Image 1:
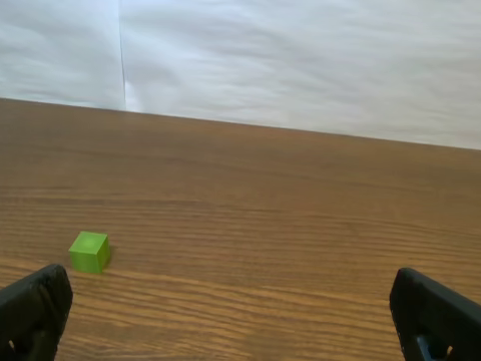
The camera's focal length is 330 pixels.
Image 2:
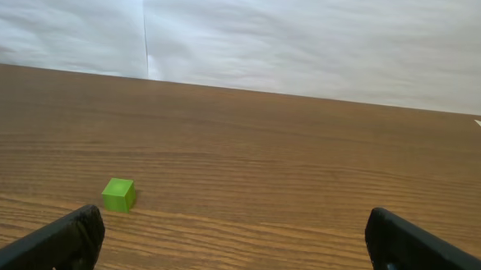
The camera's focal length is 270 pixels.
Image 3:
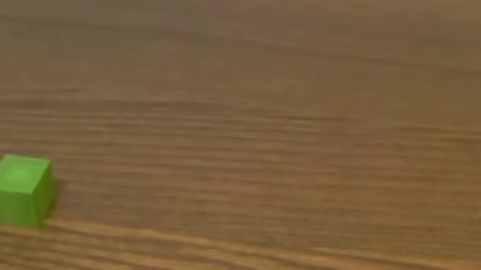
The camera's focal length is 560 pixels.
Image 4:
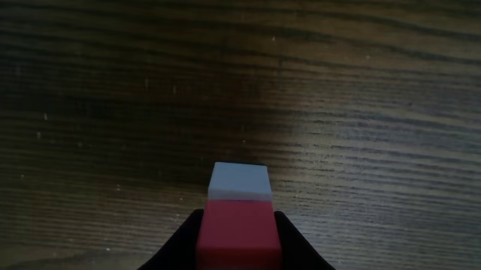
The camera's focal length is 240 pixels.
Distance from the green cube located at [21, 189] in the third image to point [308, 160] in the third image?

17.3 cm

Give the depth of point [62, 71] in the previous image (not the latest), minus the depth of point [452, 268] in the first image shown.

7.5 cm

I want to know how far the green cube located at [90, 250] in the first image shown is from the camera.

29.0 cm

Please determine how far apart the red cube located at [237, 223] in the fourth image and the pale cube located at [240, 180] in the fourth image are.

2.6 cm

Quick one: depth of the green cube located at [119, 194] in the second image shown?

28.9 cm

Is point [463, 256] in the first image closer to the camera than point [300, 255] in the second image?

no

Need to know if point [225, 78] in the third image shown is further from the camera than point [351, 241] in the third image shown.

yes

